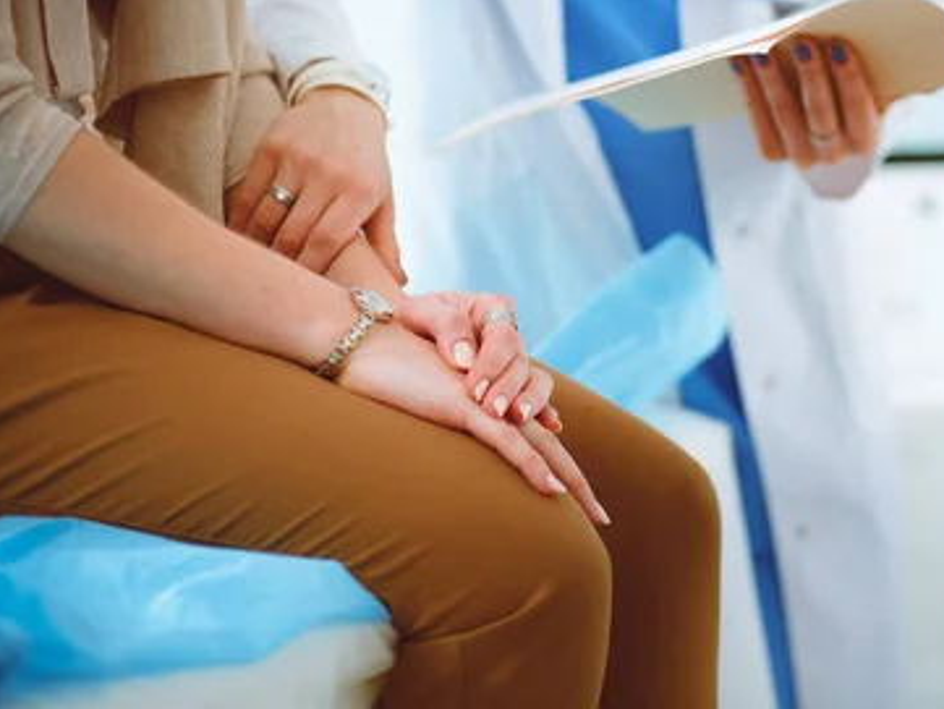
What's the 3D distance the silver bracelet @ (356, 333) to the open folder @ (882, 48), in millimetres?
Around 416 millimetres, point to point.

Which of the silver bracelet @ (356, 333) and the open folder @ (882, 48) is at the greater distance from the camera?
It's the open folder.

